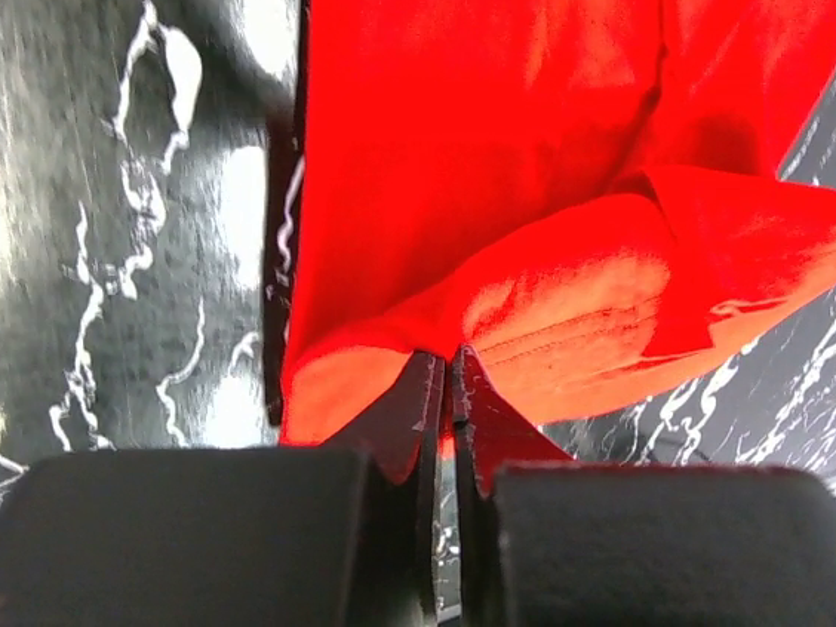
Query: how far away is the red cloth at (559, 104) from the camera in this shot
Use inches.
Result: 8.5
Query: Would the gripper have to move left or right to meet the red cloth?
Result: right
